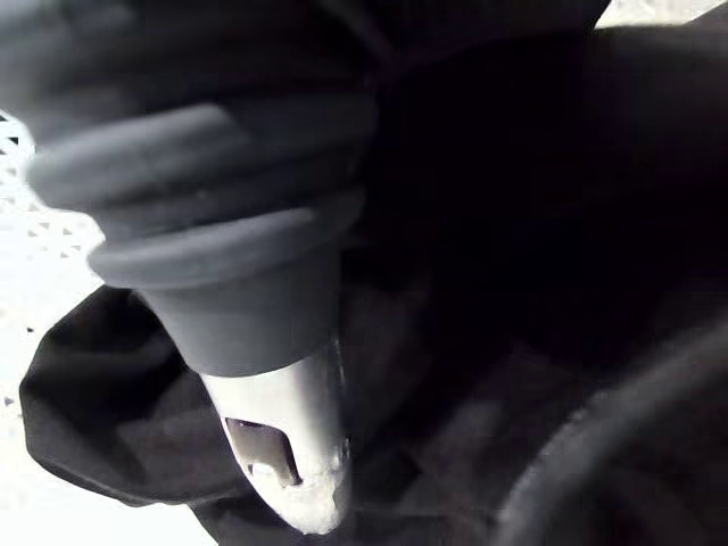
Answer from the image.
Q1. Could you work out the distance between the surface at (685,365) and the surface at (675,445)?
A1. 2.0 cm.

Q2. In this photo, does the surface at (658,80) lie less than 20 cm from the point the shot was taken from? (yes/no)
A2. Yes.

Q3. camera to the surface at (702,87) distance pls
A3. 8.6 cm.

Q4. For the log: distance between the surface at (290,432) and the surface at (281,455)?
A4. 0.7 cm.

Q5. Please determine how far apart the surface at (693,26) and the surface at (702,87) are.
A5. 1.5 cm.

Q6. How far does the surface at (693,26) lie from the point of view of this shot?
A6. 8.2 cm.

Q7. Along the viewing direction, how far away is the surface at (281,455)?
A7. 6.6 cm.

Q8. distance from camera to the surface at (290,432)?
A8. 6.4 cm.

